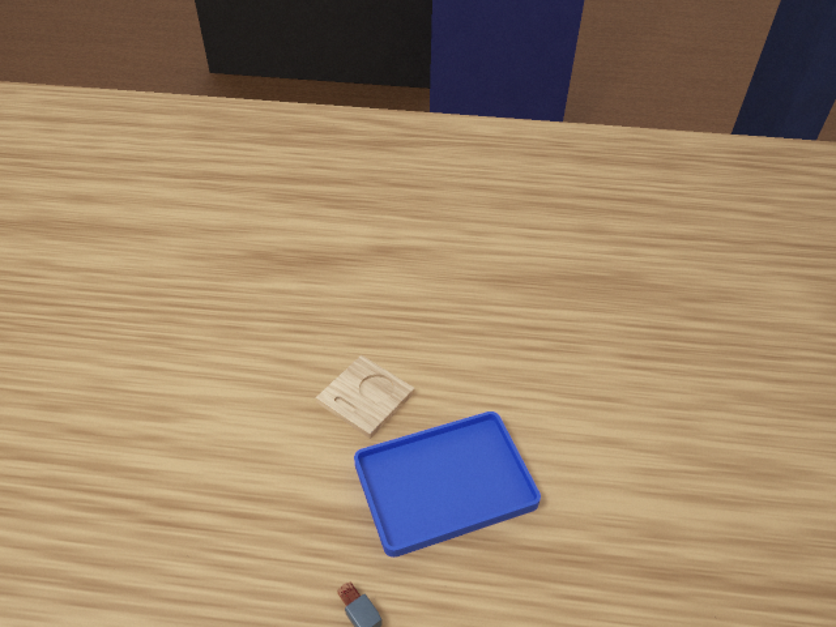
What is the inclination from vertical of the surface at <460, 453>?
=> 90°
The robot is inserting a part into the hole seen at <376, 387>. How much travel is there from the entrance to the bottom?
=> 0.4 cm
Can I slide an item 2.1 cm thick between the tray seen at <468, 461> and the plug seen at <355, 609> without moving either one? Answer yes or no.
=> yes
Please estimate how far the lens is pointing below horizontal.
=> 47°
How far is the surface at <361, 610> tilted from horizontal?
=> 0°
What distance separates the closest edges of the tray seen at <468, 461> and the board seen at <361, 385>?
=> 1.4 cm
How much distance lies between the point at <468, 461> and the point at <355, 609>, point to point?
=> 15.6 cm
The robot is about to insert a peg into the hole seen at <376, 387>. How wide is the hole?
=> 3.2 cm
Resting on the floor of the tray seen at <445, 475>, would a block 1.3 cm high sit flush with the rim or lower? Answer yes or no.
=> no
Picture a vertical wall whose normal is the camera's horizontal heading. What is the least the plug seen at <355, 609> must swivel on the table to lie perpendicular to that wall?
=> 38°
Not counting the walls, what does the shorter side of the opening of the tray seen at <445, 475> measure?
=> 8.9 cm
